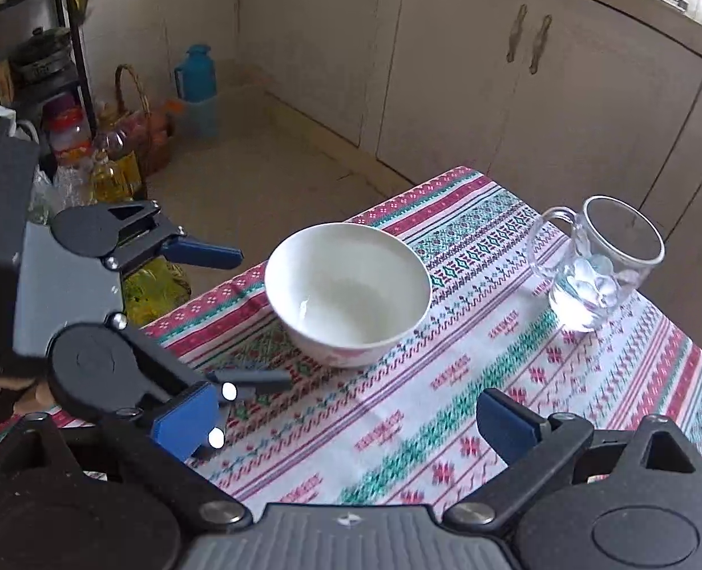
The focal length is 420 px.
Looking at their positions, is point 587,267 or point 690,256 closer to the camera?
point 587,267

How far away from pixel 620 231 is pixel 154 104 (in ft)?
4.982

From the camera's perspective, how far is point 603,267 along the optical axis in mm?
284

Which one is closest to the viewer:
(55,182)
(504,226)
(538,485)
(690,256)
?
(538,485)

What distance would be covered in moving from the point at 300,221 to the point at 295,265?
0.970 metres

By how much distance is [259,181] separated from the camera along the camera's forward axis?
1360mm

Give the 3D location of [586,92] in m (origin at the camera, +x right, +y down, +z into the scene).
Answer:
(0.485, -0.397, 0.713)

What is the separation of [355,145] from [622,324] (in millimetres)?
1145

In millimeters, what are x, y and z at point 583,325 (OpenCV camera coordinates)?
(205, 35, 334)

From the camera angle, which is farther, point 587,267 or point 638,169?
point 638,169

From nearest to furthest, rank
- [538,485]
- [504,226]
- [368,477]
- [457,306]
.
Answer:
[538,485], [368,477], [457,306], [504,226]

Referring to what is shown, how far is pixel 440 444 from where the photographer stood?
0.866 feet

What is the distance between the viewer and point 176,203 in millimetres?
1257

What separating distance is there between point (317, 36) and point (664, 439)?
4.695 ft

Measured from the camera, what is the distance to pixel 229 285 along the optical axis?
34.3 cm

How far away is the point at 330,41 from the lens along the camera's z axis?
119.0 cm

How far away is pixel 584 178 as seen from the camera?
81.5 cm

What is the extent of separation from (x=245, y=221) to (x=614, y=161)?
3.270ft

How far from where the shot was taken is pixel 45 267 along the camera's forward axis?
0.165 metres

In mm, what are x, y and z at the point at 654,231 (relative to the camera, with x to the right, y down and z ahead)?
(255, -46, 289)

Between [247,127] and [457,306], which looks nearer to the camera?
[457,306]

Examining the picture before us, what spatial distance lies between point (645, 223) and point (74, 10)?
4.364 ft

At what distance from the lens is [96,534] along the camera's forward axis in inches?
1.67
